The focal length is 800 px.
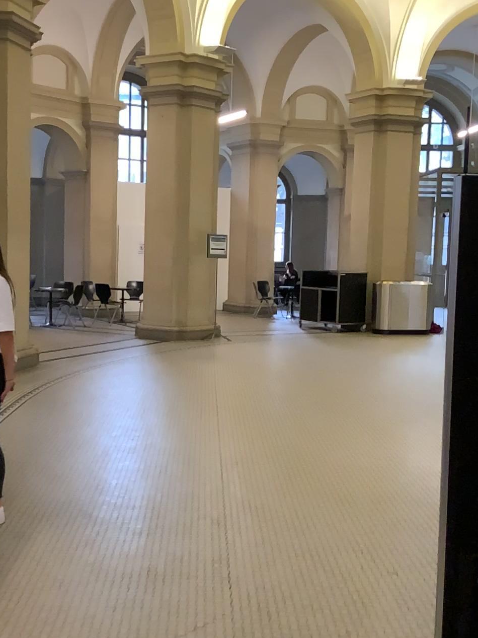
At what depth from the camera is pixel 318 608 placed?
3.60 meters

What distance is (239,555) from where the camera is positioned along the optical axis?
4143mm

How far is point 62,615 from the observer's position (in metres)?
3.41

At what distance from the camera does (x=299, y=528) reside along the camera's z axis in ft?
14.9

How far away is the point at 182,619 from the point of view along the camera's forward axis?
3444 millimetres

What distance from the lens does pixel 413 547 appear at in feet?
14.3

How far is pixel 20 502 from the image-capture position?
15.5 ft

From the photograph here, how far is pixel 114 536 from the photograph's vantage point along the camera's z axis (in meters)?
4.31

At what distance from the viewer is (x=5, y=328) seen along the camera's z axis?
4322 mm
